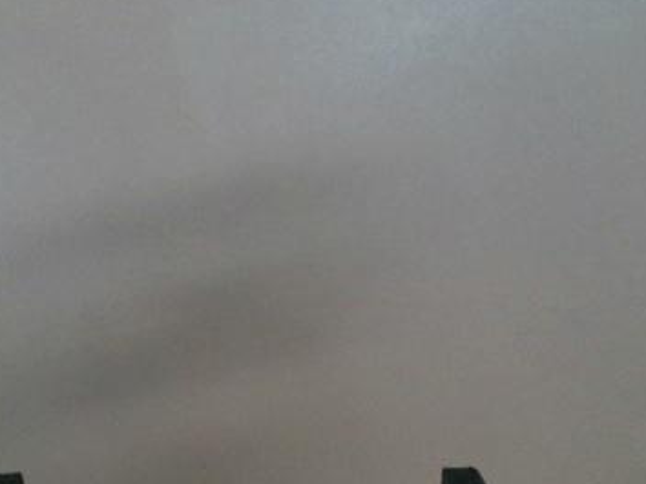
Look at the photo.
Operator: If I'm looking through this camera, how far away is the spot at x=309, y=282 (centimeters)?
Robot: The camera is 53.4 cm from the spot at x=309, y=282.
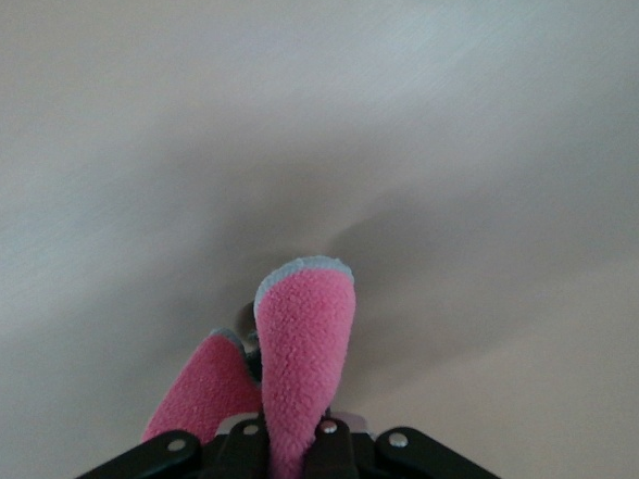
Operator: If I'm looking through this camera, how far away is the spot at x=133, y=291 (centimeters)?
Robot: The camera is 20.9 cm from the spot at x=133, y=291.
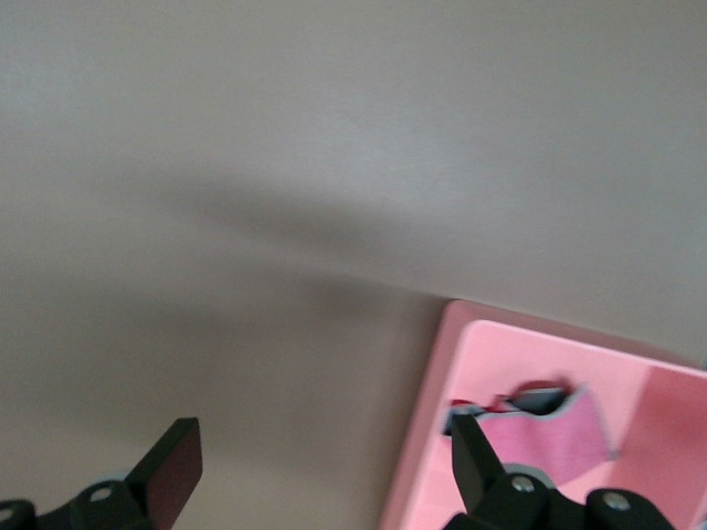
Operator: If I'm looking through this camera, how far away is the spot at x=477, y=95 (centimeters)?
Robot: The camera is 39.1 cm from the spot at x=477, y=95.
